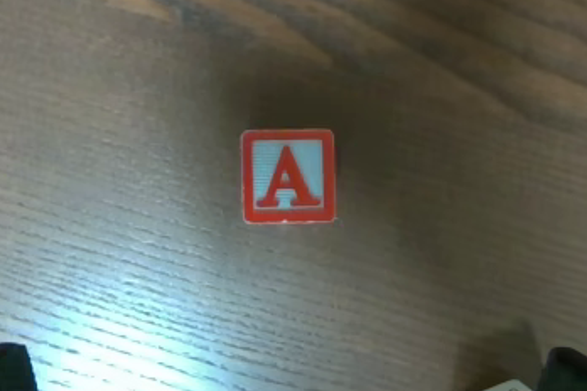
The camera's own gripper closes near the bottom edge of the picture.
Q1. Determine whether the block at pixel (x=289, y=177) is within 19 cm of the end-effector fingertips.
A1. Yep.

